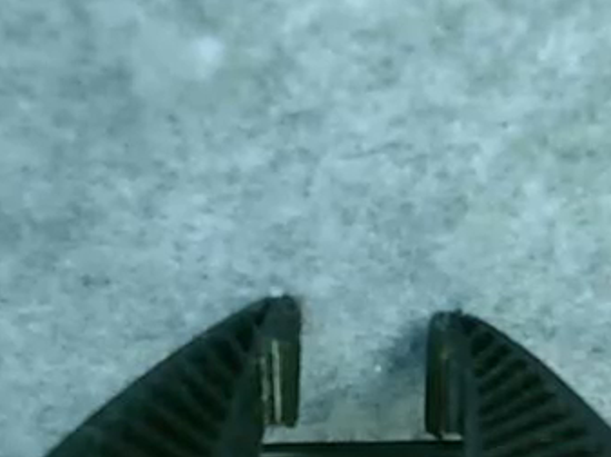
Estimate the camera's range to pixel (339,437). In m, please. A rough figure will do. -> 0.13 metres
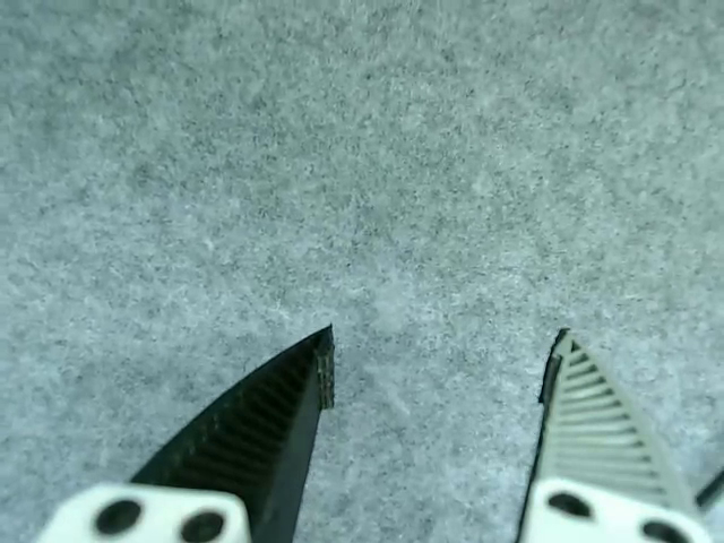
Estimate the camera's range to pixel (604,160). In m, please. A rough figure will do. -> 0.15 metres
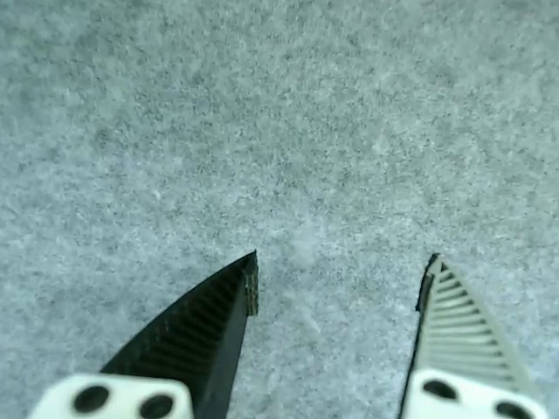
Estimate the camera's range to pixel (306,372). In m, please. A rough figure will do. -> 0.16 metres
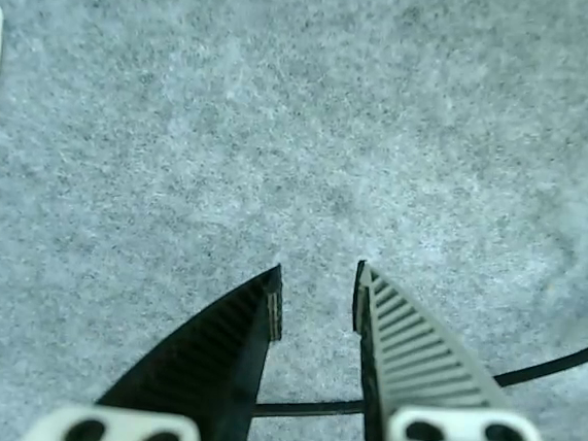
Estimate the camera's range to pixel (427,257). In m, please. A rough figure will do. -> 0.16 metres
